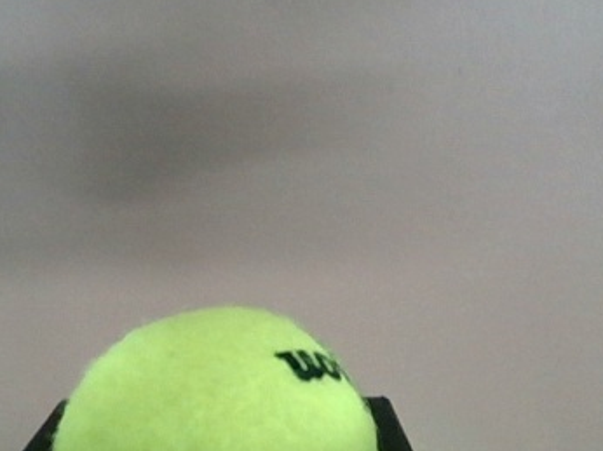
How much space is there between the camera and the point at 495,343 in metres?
0.411

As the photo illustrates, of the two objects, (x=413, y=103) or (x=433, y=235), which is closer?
(x=413, y=103)

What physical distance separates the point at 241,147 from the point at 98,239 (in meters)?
0.108

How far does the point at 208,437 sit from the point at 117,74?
254 mm

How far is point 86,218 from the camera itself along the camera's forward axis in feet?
1.244

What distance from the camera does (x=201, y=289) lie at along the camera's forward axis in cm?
40.3

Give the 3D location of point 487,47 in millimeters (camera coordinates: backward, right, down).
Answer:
(-306, 84, -81)

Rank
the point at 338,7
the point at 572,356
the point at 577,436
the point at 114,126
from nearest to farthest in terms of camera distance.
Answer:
the point at 338,7
the point at 114,126
the point at 572,356
the point at 577,436

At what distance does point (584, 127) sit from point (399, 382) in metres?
0.197

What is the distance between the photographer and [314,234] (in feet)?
1.226

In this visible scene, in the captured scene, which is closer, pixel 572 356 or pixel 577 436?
pixel 572 356

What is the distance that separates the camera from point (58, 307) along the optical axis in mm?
421

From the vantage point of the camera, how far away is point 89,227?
383mm

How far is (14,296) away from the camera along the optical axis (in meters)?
0.419

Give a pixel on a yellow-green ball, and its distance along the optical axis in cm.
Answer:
(213,450), 10.8 cm

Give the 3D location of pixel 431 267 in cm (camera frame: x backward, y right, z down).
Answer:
(-38.1, 7.2, 2.3)

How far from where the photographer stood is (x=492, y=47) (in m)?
0.306

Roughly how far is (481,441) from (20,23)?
38.2 cm
